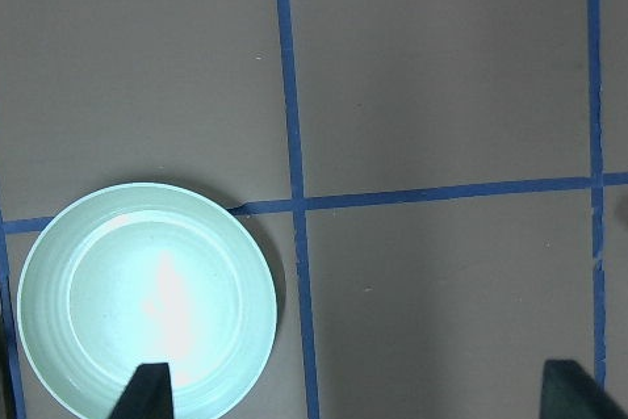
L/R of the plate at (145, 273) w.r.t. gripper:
left
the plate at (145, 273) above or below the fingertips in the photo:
above
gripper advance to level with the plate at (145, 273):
32 centimetres
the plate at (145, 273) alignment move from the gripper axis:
left by 15 centimetres, down by 7 centimetres
